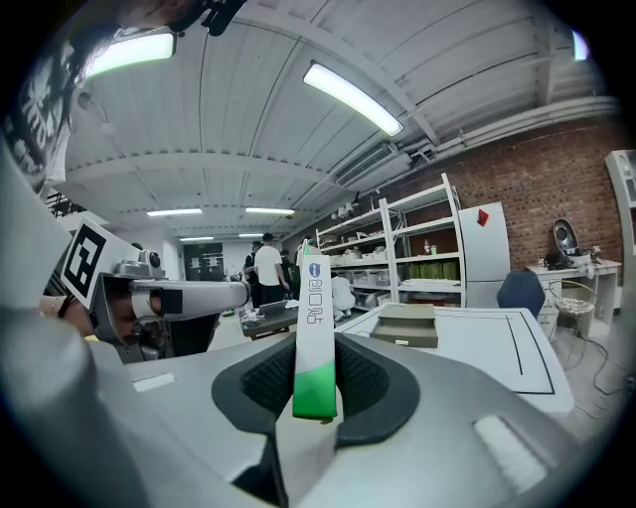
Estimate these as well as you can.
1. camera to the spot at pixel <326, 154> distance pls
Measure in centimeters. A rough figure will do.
222 cm
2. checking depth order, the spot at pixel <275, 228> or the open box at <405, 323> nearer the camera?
the open box at <405, 323>
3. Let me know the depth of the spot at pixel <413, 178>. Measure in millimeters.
2254 mm
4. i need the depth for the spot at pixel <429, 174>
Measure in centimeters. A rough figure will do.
200 cm
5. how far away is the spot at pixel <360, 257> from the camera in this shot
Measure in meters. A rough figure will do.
2.87 m
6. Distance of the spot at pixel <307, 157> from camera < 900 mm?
no
